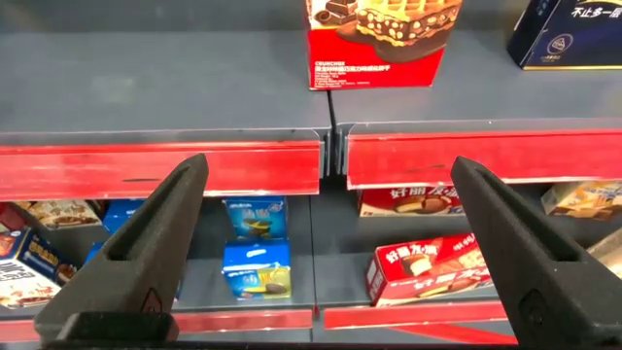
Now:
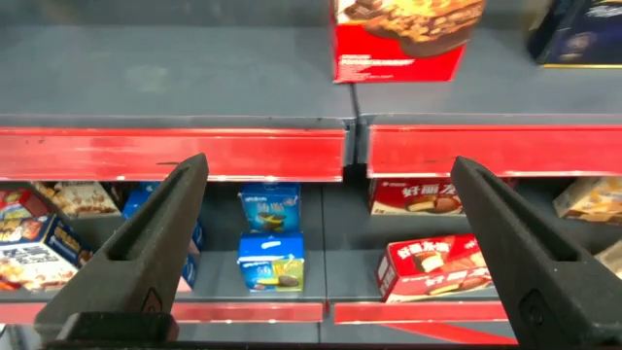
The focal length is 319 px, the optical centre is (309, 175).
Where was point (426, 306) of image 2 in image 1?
[416, 309]
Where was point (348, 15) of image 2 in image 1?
[319, 21]
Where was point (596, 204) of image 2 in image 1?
[582, 201]
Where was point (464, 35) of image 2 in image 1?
[441, 39]
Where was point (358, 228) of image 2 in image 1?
[346, 232]
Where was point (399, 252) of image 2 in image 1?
[388, 256]
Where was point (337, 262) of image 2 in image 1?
[326, 266]
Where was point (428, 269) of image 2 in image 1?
[416, 273]
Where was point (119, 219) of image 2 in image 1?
[101, 229]
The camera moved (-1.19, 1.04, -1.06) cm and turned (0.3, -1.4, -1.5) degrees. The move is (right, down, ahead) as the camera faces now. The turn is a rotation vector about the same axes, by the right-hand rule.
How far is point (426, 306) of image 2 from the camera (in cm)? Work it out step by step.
Same point in image 1: (416, 309)
Lens distortion: small
With the camera's turn undone = (416, 309) rotated by (-0.3, 1.4, 1.5) degrees = (421, 315)
Parallax in y = 315 − 306 = 9 px, too small to triangulate
Depth by eye ≈ 56.9 cm
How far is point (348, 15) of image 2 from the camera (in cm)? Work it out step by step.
Same point in image 1: (319, 21)
Lens distortion: small
With the camera's turn undone = (319, 21) rotated by (-0.3, 1.4, 1.5) degrees = (331, 23)
Parallax in x = 331 − 348 = -17 px
Pixels from centre = 331 − 309 = 22 px
Depth = (focal length × move right − pixels from centre × move ahead) / parallax = (319 × (-1.19) − 22 × (-1.06)) / (-17) = (-379.61 − (-23.32)) / (-17) = -356.29 / (-17) = 21.0 cm
